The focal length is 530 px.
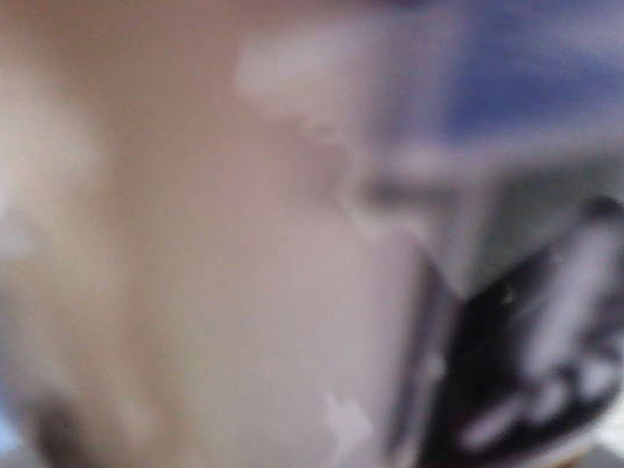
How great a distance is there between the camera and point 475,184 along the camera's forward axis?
173mm

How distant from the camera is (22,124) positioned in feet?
0.42

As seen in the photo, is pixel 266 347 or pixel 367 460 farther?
pixel 266 347

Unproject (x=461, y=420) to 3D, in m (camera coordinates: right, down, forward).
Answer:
(0.028, 0.035, 0.100)

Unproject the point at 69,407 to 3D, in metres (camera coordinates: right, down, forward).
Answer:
(-0.092, 0.066, 0.201)

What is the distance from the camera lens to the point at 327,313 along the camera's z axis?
15.1 cm

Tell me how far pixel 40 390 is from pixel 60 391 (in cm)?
3.5

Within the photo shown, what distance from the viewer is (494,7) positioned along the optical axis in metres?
0.15

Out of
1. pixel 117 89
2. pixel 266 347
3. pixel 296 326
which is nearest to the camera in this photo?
pixel 117 89

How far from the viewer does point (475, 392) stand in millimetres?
93

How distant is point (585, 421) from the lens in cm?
17.0

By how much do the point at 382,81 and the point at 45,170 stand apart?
92 mm

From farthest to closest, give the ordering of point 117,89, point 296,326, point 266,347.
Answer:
point 266,347 → point 296,326 → point 117,89

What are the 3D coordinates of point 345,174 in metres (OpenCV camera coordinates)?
(0.010, -0.017, 0.153)

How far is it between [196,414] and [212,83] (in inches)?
5.00

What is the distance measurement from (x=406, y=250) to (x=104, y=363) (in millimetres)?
91

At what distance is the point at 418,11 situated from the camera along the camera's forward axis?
5.66 inches

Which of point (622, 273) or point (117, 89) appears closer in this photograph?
point (117, 89)

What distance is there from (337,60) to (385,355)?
0.271ft

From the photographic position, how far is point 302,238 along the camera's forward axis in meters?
0.15

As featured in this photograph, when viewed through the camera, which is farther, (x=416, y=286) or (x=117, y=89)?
(x=416, y=286)

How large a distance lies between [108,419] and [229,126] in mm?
78

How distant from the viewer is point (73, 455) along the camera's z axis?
75 mm
